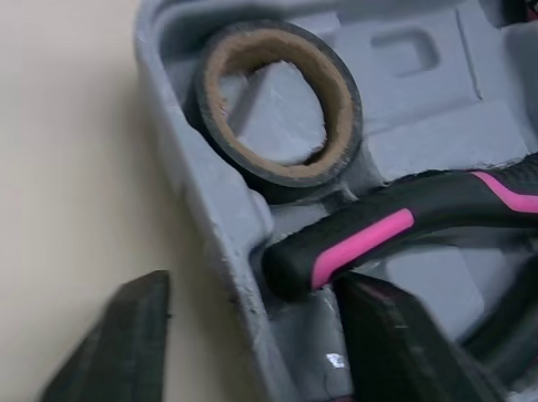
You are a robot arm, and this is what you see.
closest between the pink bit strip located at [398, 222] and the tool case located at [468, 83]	pink bit strip
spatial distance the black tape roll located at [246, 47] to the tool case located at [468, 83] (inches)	2.7
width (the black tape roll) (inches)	1.7
